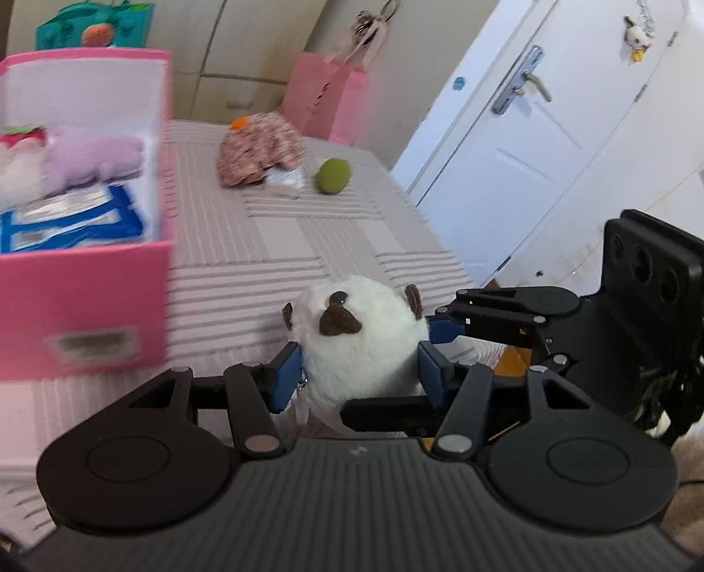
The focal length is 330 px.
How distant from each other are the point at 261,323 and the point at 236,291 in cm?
3.3

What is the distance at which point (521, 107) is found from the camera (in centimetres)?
72.0

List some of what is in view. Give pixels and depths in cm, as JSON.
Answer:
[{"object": "pink box", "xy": [83, 303], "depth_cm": 10.1}]

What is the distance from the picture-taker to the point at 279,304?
255mm

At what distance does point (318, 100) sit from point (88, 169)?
0.741 metres

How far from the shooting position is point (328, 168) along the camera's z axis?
1.260 ft

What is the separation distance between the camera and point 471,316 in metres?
0.191

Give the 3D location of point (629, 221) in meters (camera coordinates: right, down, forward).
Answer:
(0.162, -0.030, 0.142)

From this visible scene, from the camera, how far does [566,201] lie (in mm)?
1233

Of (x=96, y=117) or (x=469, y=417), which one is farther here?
(x=96, y=117)

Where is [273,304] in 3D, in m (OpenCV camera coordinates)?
(-0.065, 0.025, 0.252)

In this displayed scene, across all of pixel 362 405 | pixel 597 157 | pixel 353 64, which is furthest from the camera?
pixel 597 157

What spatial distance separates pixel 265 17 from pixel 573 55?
0.942 metres

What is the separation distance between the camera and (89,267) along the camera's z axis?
0.299 ft

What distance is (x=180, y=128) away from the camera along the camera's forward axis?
350mm

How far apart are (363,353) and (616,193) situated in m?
1.475

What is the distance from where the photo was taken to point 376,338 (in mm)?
144

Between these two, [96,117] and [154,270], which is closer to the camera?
[154,270]
